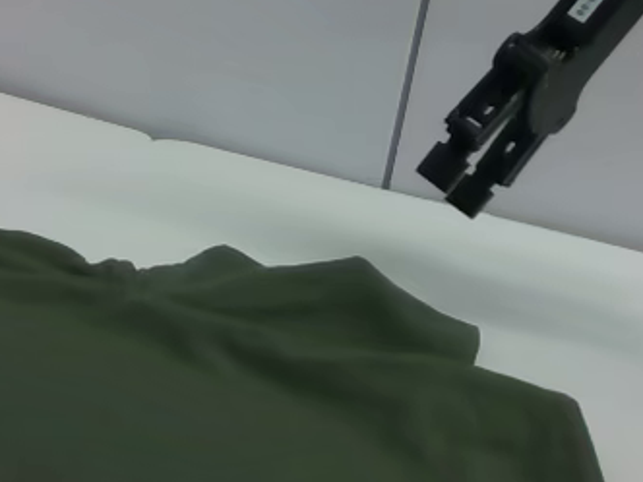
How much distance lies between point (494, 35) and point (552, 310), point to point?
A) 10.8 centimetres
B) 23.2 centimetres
B
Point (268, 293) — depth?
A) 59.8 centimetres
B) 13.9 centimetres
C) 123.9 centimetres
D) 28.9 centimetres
A
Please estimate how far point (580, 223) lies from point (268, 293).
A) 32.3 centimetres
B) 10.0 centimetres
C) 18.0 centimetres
A
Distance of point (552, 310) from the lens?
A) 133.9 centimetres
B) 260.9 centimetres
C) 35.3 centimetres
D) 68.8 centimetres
D
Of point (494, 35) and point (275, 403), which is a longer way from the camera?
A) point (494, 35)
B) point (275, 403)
A
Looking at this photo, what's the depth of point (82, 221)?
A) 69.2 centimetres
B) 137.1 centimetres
A
